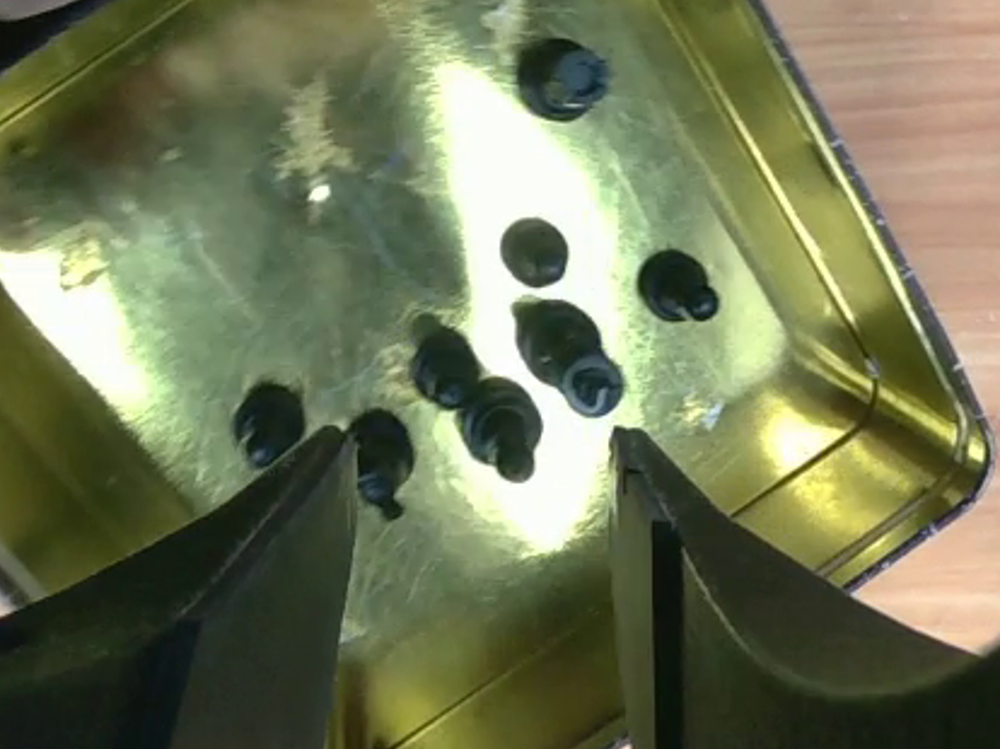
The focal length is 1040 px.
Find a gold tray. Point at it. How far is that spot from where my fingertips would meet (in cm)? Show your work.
Where the fingertips would meet: pixel (480, 456), depth ≈ 14.9 cm
Gold tray: pixel (187, 218), depth ≈ 22.3 cm
Ahead = object depth - fingertip depth = 22.3 - 14.9 = 7.4 cm
Right of the fingertips ≈ -6.6 cm
Down from the fingertips ≈ -4.1 cm
Straight-line distance = sqrt(ahead^2 + right^2 + down^2) = sqrt(7.4^2 + (-6.6)^2 + (-4.1)^2) = 10.7 cm
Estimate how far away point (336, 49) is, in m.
0.220
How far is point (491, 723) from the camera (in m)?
0.238
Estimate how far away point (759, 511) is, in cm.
25.3
